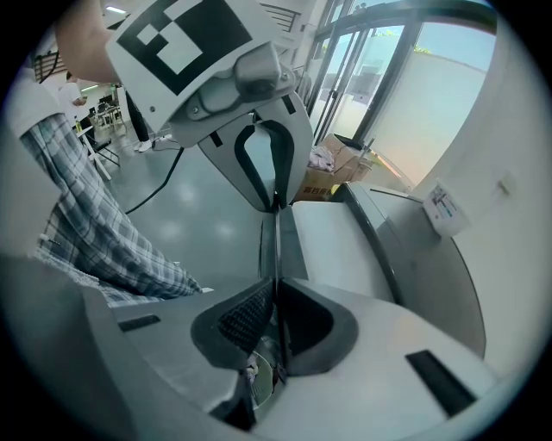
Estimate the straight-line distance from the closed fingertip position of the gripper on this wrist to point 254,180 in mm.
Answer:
93

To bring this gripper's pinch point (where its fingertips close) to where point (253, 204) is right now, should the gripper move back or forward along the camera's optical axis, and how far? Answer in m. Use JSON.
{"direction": "forward", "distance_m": 0.033}

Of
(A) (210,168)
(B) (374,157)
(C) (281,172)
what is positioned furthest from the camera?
(A) (210,168)

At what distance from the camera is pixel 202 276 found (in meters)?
0.828

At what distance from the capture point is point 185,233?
3.203ft

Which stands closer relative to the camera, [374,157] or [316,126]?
[374,157]

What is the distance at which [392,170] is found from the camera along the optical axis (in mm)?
992

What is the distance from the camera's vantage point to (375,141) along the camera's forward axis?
114.3 centimetres

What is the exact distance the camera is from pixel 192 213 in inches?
43.53

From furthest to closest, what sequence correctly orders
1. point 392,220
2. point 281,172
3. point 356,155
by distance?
point 356,155, point 392,220, point 281,172

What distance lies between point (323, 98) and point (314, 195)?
7.152ft

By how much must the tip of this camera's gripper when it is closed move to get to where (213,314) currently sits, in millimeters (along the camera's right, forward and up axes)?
(-22, -60, 9)

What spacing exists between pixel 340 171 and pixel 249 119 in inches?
45.23

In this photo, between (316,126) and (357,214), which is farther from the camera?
(316,126)

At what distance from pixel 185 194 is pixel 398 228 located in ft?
5.275

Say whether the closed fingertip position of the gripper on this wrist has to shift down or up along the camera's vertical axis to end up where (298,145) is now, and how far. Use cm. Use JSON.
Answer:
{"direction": "up", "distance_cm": 11.8}

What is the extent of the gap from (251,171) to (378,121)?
5.826 ft

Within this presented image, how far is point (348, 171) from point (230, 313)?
122.3 cm

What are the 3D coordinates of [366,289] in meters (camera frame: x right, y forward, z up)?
(0.108, 0.130, -0.091)

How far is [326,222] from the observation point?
191 millimetres

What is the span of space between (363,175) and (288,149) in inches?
48.87

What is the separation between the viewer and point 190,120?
75mm

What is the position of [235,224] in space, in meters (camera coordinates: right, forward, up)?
(-0.399, 1.144, -0.075)

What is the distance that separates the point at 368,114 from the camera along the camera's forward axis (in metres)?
1.091

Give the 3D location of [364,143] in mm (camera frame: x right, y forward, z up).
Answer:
(1031, 1290, 880)

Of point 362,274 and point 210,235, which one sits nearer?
point 362,274

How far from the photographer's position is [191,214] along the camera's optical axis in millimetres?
1098
